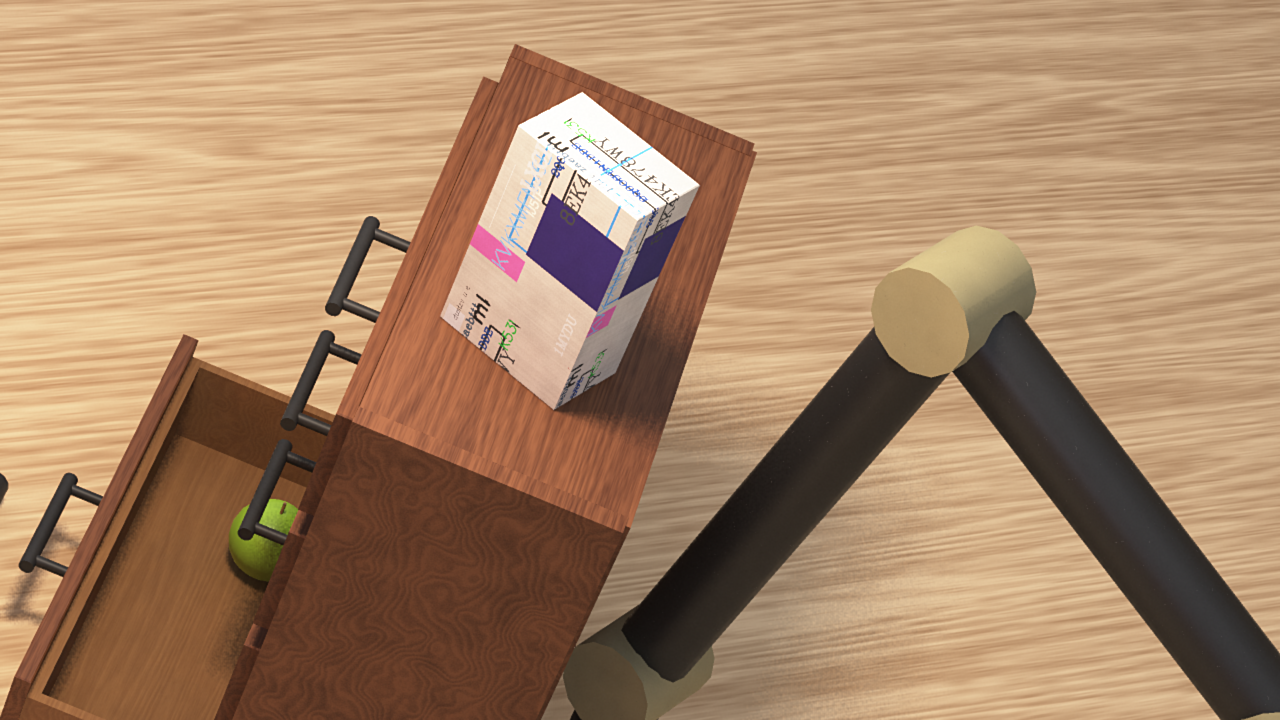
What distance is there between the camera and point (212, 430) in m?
3.27

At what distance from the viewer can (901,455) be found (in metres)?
3.58

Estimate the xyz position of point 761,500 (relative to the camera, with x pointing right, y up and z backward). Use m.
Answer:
(0.080, -0.092, -2.892)

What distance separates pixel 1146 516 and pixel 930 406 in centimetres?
87.1

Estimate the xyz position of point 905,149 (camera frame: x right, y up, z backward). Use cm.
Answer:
(23.4, 18.6, -389.3)

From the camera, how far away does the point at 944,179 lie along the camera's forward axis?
387.9 centimetres

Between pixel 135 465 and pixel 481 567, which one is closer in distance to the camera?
pixel 481 567

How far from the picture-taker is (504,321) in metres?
2.77

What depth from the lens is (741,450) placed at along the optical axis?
351.3cm

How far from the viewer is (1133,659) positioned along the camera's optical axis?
11.433 feet

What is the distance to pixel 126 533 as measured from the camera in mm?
3177

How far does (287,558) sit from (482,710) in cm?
15.8

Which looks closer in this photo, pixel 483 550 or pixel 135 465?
pixel 483 550

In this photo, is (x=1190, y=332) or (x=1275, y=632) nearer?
(x=1275, y=632)

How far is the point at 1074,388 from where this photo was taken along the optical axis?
2773 mm

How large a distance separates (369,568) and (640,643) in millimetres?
296

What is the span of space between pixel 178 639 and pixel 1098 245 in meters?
1.10

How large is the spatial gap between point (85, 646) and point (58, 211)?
486mm

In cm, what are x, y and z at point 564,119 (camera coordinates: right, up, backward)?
(-4.7, 14.9, -272.6)

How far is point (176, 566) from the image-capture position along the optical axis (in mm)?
3175

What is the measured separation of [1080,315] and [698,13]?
0.45m

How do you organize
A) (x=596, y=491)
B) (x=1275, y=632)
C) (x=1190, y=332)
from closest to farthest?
(x=596, y=491) → (x=1275, y=632) → (x=1190, y=332)

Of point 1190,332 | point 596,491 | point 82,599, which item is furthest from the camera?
point 1190,332
